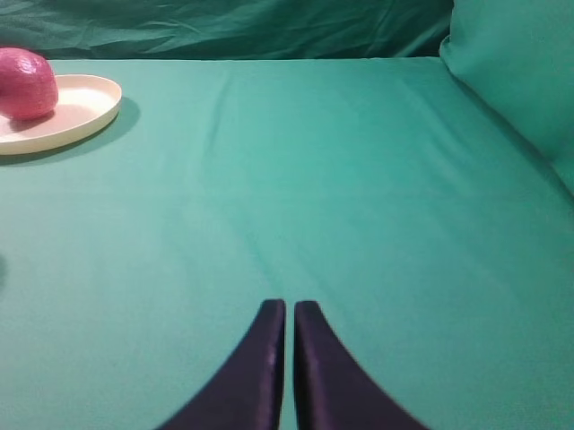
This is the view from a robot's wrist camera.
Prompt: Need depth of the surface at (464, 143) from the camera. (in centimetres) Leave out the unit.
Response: 45.9

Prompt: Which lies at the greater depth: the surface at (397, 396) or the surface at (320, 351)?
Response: surface at (397, 396)

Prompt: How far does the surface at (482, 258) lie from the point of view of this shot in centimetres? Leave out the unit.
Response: 32.7

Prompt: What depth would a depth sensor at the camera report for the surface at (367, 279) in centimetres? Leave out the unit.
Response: 31.4

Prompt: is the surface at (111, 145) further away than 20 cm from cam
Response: yes

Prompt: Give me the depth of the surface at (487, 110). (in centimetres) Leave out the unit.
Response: 51.5

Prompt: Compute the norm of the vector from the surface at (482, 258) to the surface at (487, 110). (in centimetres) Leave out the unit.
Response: 25.6

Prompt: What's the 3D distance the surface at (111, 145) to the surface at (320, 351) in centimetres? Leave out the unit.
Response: 44.8

